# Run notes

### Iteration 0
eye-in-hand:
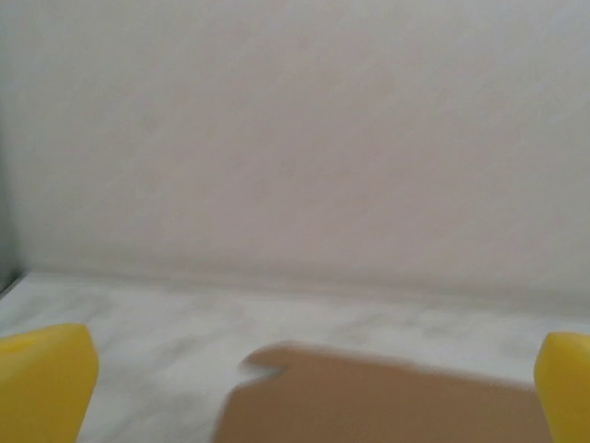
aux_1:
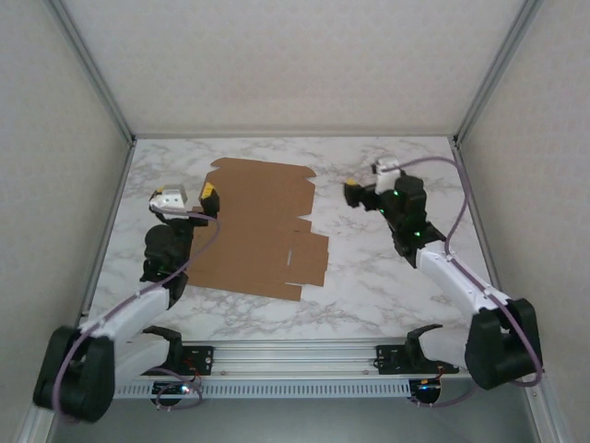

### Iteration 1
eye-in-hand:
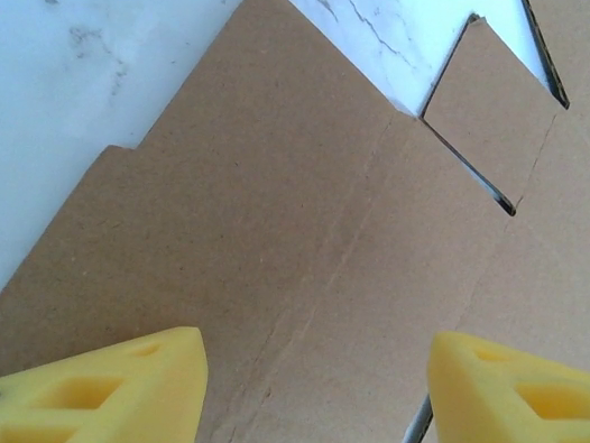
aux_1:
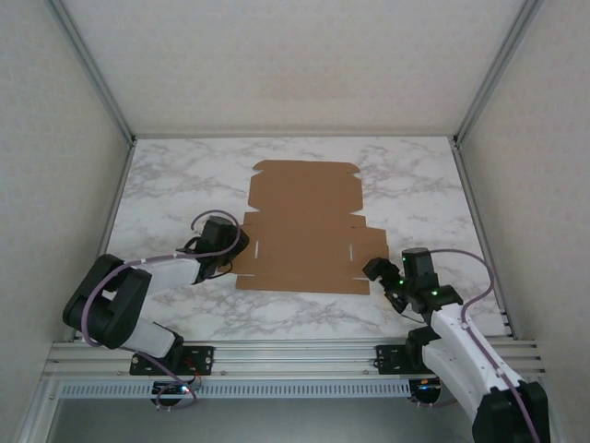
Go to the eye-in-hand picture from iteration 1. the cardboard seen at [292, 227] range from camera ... 4.3in
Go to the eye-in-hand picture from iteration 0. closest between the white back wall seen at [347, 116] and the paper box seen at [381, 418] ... the paper box
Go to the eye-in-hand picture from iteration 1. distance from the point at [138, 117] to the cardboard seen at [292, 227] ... 1.7in
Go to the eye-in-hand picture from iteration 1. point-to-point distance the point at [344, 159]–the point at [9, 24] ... 3.0in
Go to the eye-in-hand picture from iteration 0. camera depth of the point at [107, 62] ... 18.7in
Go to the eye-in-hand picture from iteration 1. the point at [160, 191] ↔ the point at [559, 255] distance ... 6.2in
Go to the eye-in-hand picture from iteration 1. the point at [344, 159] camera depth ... 4.5in
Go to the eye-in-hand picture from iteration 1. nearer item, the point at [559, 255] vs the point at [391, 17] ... the point at [391, 17]
